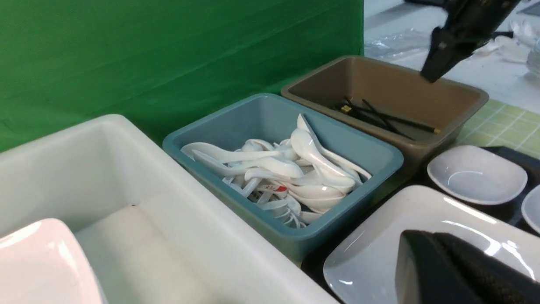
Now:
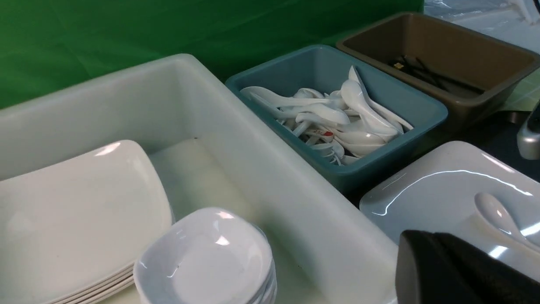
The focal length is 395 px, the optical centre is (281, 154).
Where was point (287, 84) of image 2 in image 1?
[232, 136]
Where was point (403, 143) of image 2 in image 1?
[363, 194]
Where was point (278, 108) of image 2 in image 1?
[225, 164]
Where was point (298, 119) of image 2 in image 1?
[247, 177]
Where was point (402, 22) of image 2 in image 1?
[345, 65]
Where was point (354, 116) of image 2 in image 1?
[307, 166]
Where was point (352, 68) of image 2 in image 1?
[300, 116]
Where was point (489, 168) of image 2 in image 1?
[454, 214]
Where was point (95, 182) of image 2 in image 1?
[9, 275]
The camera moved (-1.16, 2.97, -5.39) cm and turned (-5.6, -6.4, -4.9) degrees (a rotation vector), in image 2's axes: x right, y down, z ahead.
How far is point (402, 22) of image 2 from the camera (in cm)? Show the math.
In image 1: (345, 65)
Lens distortion: small
Without the rotation = (345, 65) rotated by (5.6, 6.4, 4.9) degrees = (403, 29)
Disparity in y = 29 - 22 = 7 px, too small to triangulate
Depth by eye: about 84.9 cm
